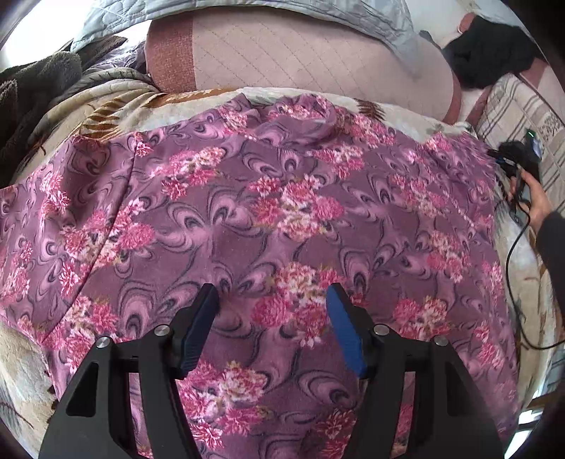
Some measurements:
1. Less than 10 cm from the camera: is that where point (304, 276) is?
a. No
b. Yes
a.
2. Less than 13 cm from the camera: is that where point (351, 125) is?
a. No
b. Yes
a.
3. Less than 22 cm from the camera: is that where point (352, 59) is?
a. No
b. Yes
a.
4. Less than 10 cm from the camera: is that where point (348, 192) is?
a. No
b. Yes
a.
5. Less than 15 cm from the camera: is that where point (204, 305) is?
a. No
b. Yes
b.
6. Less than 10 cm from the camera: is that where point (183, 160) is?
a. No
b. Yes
a.
